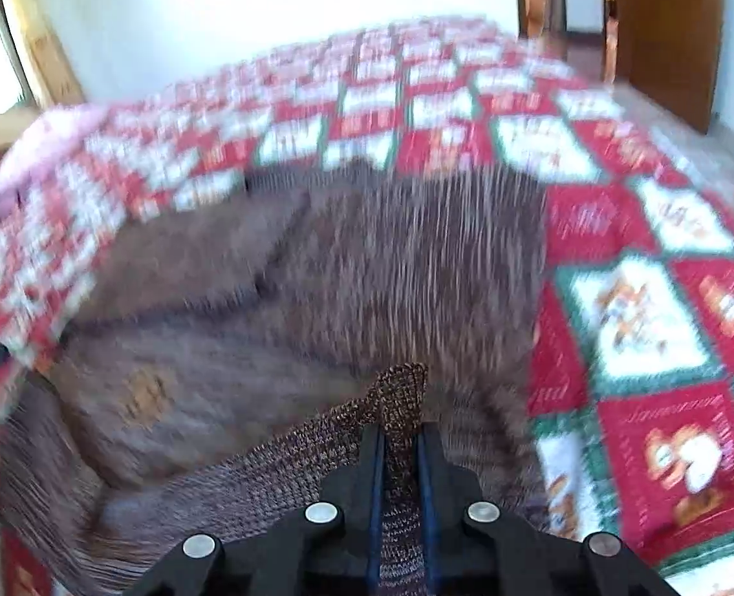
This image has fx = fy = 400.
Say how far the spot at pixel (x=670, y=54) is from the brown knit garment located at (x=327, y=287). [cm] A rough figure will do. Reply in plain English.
The Euclidean distance from the spot at pixel (x=670, y=54) to the brown knit garment located at (x=327, y=287) measures 250 cm.
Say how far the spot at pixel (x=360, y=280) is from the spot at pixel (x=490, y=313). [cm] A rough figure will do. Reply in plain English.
The Euclidean distance from the spot at pixel (x=360, y=280) to the spot at pixel (x=490, y=313) measures 9 cm.
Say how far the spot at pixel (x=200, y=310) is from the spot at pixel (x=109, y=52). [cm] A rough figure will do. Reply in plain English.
The Euclidean distance from the spot at pixel (x=200, y=310) to the spot at pixel (x=109, y=52) measures 264 cm.
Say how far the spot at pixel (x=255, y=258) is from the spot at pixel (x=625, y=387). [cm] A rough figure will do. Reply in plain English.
The Euclidean distance from the spot at pixel (x=255, y=258) to the spot at pixel (x=625, y=387) measures 26 cm.
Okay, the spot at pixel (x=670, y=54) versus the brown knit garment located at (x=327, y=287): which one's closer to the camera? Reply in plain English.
Between the spot at pixel (x=670, y=54) and the brown knit garment located at (x=327, y=287), the lens is nearest to the brown knit garment located at (x=327, y=287).
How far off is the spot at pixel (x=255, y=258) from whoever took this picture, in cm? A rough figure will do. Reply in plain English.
The range from the camera to the spot at pixel (x=255, y=258) is 30 cm.
